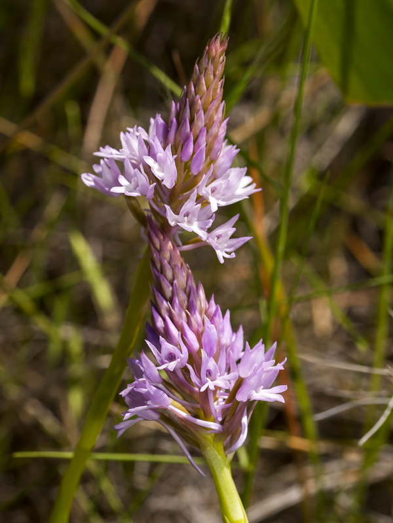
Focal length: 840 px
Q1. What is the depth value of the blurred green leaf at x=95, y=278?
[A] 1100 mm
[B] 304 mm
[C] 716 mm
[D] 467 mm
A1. B

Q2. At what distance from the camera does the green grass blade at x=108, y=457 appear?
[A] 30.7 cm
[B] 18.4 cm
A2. B

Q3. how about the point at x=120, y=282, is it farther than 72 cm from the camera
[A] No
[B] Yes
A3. A

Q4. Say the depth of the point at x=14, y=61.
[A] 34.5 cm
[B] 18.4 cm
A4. A

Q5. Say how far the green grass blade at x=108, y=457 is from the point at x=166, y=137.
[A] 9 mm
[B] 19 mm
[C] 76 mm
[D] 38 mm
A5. C

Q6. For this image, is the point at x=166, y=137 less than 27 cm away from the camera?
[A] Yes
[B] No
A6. A

